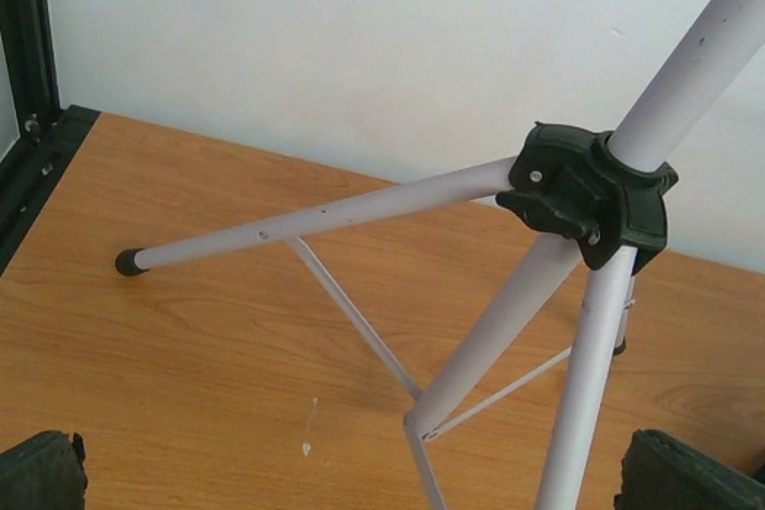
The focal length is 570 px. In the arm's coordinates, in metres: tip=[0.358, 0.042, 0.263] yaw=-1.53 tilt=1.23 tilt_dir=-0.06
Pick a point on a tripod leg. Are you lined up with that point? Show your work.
Tripod leg: pixel (606, 288)
Where the gripper would land if it went straight down: below the image
Gap right in the image ≈ 0.098 m
Gap up in the image ≈ 0.085 m
Image right, in the arm's axes = (cos(yaw), sin(yaw)) = (cos(-1.53), sin(-1.53)) = (0.041, -0.999)
Image up, in the arm's axes = (-sin(yaw), cos(yaw)) = (0.999, 0.041)
Move = gap right × image right + gap up × image up = 0.098 × (0.041, -0.999) + 0.085 × (0.999, 0.041) = (0.089, -0.094) m
New position = tip + move = (0.358, 0.042) + (0.089, -0.094) = (0.447, -0.052) m
Length of the move = √(0.089² + (-0.094)²) = 0.129 m
Lined up (within 0.02 m)? 0.129 ≥ 0.02, so no
